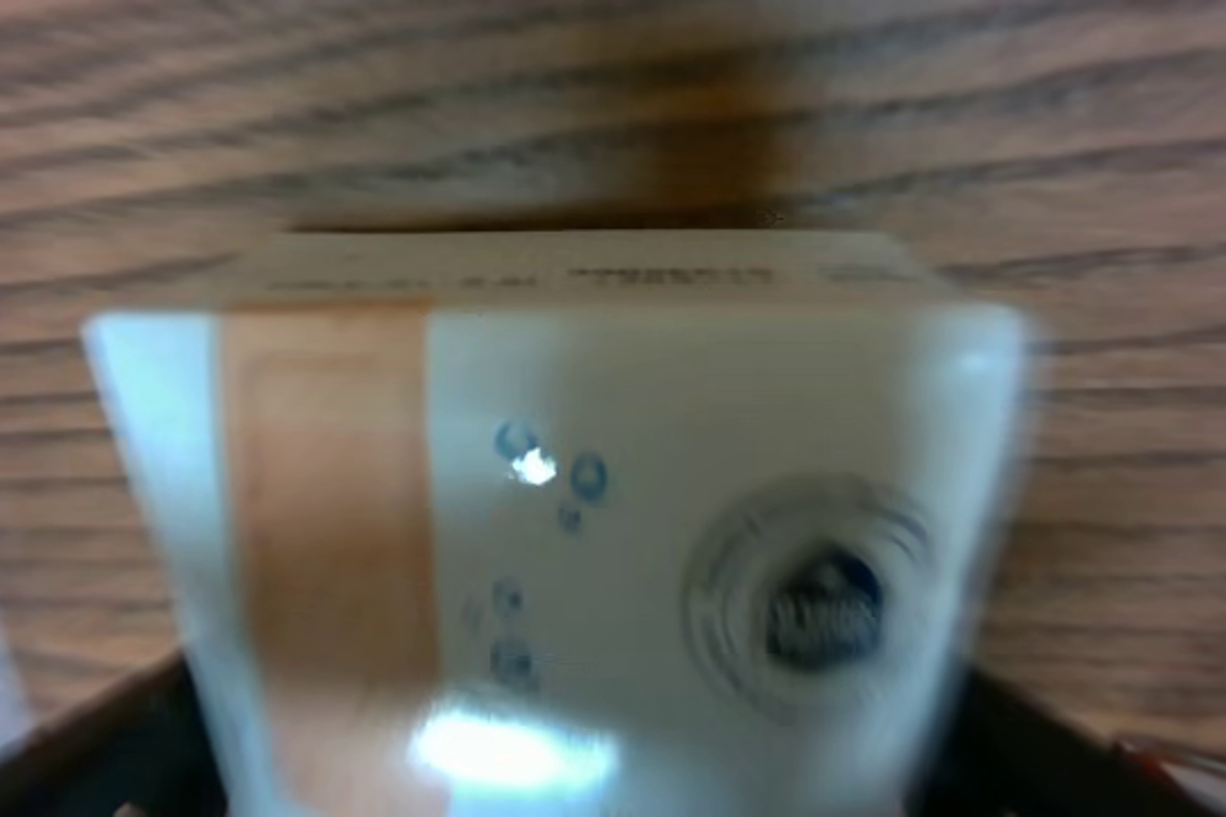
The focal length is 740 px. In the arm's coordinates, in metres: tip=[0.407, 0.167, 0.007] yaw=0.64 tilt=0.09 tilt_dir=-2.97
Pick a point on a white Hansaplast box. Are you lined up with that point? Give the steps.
White Hansaplast box: pixel (570, 477)
Spot straight below the gripper: (564, 600)
Offset right in the image ~ 0.003 m
Offset up in the image ~ 0.039 m
Image right, in the arm's axes = (cos(yaw), sin(yaw)) = (cos(0.64), sin(0.64)) = (0.802, 0.597)
Image up, in the arm's axes = (-sin(yaw), cos(yaw)) = (-0.597, 0.802)
Move = offset right * image right + offset up * image up = 0.003 * (0.802, 0.597) + 0.039 * (-0.597, 0.802) = (-0.021, 0.033) m
Target = tip + move = (0.407, 0.167) + (-0.021, 0.033) = (0.386, 0.200) m
Length of the move = sqrt((-0.021)**2 + 0.033**2) = 0.039 m
Lined up (within 0.02 m)? 0.039 >= 0.02, so no
